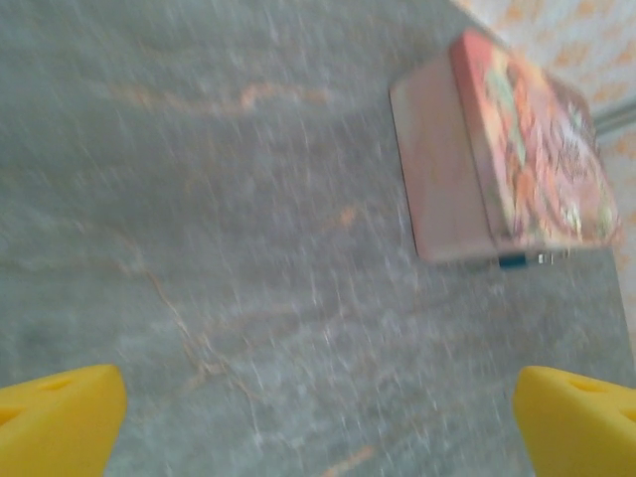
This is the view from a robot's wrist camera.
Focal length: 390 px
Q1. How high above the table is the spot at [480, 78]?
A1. The spot at [480, 78] is 8.5 centimeters above the table.

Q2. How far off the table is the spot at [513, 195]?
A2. Measured up from the table, the spot at [513, 195] is at 8.6 centimeters.

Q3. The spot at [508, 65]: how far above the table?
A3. The spot at [508, 65] is 8.5 centimeters above the table.

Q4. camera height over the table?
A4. The camera is 22.2 centimeters above the table.

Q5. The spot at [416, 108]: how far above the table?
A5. The spot at [416, 108] is 2.7 centimeters above the table.

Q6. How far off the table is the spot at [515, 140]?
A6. The spot at [515, 140] is 8.6 centimeters above the table.

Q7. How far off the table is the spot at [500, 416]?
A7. The spot at [500, 416] is 0.0 centimeters above the table.

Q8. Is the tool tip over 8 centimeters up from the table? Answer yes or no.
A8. yes

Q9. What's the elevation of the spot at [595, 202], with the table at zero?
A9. The spot at [595, 202] is 8.6 centimeters above the table.

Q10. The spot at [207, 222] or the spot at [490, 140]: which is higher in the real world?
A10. Of the spot at [207, 222] and the spot at [490, 140], the spot at [490, 140] is higher.

